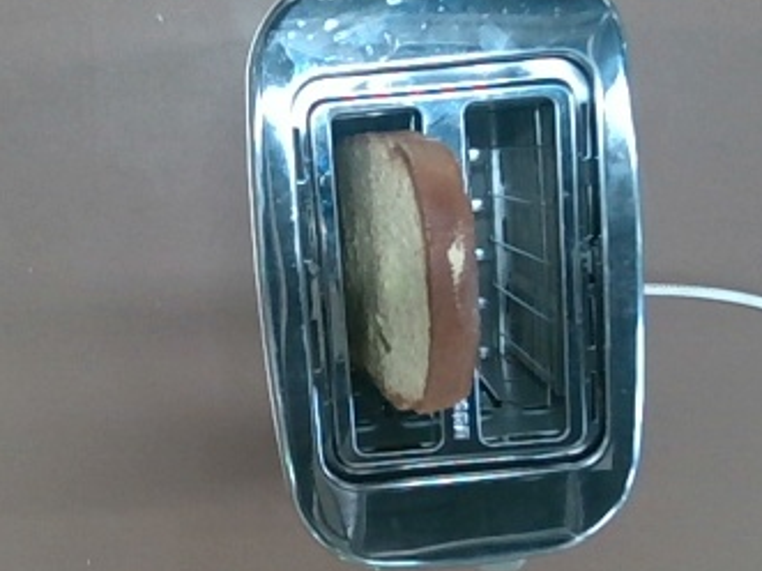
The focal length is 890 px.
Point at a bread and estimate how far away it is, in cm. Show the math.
Pixel: (410, 268)
Edge pixels: (399, 132), (420, 410)
Span in pixels = √((420 − 399)² + (410 − 132)²) = 279 px
Actual span ≈ 10.3 cm
Distance = focal length × actual span ÷ span in pixels = 890 × 10.3 ÷ 279 = 32.9 cm
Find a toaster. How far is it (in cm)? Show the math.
Pixel: (491, 54)
Edge pixels: (255, 273), (641, 248)
Span in pixels = √((641 − 255)² + (273 − 248)²) = 387 px
Actual span ≈ 15.6 cm
Distance = focal length × actual span ÷ span in pixels = 890 × 15.6 ÷ 387 = 35.9 cm
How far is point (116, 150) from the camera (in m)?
0.528
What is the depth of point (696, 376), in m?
0.549
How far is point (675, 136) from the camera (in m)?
0.526
